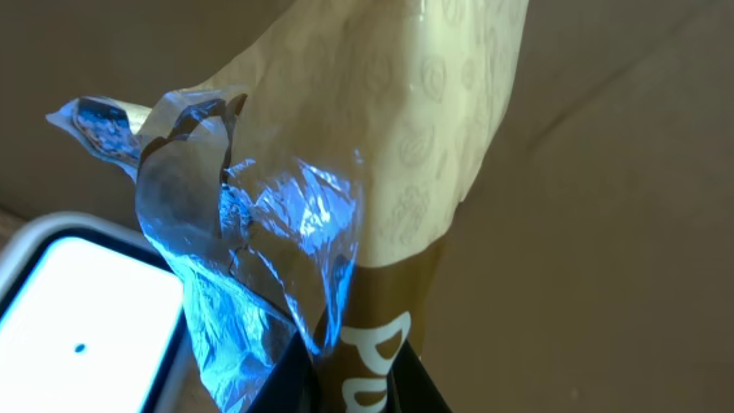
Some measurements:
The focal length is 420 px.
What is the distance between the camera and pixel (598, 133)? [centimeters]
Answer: About 20.0 centimeters.
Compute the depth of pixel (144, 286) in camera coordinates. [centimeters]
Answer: Looks like 19.3 centimeters.
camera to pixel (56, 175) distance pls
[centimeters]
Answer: It's 24.5 centimeters away.
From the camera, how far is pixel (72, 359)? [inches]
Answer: Depth: 6.6 inches.
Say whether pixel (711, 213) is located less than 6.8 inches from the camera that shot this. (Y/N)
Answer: N
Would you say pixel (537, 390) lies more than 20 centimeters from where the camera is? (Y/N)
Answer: Y
